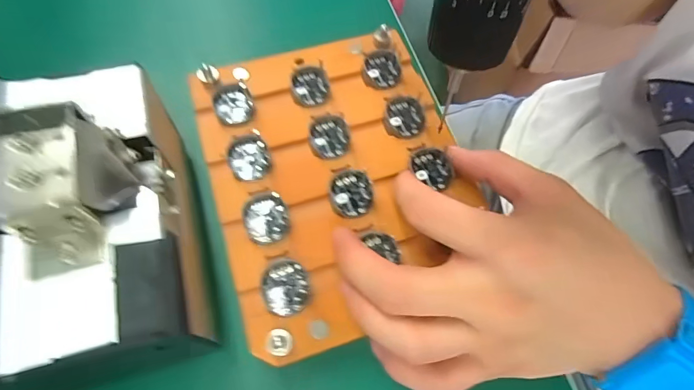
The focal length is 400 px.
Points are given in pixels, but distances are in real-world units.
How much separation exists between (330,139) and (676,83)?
0.215 meters

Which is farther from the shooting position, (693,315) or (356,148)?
(356,148)

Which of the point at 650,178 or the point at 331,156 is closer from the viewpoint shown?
the point at 331,156

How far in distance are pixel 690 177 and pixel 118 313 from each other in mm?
309

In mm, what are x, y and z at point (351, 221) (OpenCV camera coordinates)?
(2, 15, 229)

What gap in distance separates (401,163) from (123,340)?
0.170 metres

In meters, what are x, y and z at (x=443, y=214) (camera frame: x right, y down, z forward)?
(0.046, 0.009, 0.192)

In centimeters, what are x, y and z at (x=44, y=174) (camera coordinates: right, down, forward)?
(-10.2, -0.7, 13.6)

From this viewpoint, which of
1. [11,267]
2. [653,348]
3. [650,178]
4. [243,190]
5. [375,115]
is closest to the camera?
[11,267]

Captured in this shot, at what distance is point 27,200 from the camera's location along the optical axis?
13.1cm

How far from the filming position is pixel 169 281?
0.146 metres

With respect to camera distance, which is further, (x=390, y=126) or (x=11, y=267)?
(x=390, y=126)

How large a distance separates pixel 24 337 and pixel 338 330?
12.6 cm

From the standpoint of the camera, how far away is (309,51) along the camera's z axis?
27.7 centimetres

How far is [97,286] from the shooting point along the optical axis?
0.468 feet

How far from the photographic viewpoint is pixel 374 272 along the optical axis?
18.6 centimetres

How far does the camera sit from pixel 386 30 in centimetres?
27.4

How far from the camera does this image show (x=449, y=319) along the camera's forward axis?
0.180m

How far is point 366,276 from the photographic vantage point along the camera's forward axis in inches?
7.37

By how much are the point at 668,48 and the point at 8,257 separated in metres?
0.367

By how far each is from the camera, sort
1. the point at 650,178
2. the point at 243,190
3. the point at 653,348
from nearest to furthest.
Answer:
1. the point at 653,348
2. the point at 243,190
3. the point at 650,178

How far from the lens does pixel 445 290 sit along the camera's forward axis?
0.179 metres

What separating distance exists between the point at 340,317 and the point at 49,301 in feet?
0.403
